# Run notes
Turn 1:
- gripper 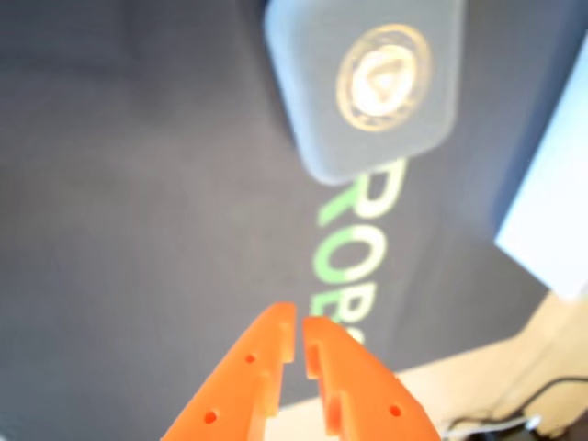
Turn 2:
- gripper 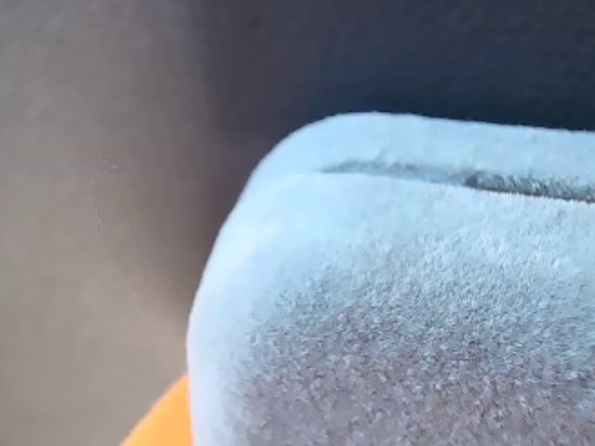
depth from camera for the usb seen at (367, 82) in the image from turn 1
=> 0.12 m.
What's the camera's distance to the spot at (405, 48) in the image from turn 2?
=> 0.08 m.
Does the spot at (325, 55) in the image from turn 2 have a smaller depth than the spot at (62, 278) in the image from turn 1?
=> Yes.
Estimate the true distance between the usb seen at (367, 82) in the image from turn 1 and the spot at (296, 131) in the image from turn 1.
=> 0.05 m.
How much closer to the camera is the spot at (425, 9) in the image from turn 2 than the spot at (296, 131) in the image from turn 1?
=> 0.05 m.
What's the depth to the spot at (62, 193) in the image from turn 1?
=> 0.11 m.
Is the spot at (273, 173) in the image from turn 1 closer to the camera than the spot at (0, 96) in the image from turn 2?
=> No.
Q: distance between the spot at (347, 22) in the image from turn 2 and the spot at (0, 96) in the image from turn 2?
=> 0.07 m.
